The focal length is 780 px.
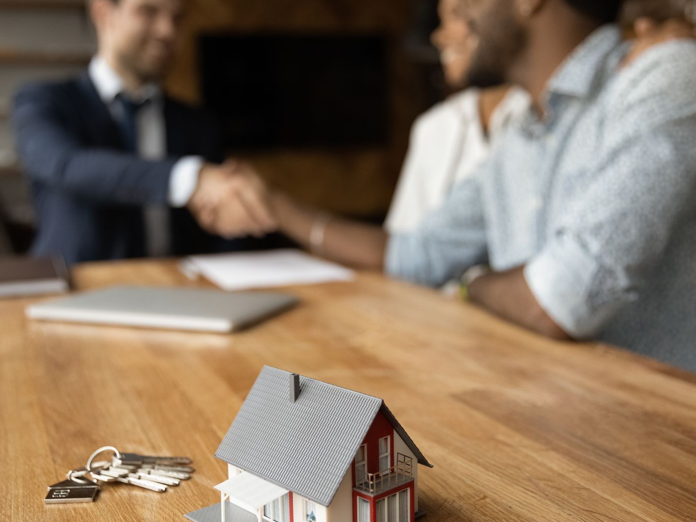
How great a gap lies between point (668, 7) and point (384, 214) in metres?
3.45

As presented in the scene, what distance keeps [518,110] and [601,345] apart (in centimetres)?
99

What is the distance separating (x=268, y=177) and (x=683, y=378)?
16.8ft

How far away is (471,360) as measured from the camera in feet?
3.15

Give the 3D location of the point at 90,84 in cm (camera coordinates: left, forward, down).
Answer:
(78, 237, -54)

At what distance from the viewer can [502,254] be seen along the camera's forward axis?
1.60m

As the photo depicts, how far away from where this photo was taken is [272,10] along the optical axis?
5677mm

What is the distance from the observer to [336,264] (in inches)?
68.6

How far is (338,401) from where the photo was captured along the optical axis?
50 cm

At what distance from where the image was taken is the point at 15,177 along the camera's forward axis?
5119mm

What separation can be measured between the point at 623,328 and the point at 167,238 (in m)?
1.55

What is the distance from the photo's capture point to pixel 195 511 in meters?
0.55

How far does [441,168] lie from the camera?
244cm

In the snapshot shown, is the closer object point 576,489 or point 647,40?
point 576,489

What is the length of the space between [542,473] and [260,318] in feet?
2.08

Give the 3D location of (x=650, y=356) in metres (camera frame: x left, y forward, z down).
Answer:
(-0.48, 1.26, 0.15)

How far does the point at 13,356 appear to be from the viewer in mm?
1013

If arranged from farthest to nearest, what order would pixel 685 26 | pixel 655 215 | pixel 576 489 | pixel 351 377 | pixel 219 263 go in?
pixel 219 263 > pixel 685 26 > pixel 655 215 > pixel 351 377 > pixel 576 489

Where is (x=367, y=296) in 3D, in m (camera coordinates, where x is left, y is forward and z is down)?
(-0.03, 1.37, 0.06)

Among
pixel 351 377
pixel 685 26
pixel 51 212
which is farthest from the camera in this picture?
pixel 51 212

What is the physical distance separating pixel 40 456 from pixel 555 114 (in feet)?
3.52

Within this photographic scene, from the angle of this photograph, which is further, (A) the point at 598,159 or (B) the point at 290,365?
(A) the point at 598,159

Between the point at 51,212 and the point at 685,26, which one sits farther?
the point at 51,212
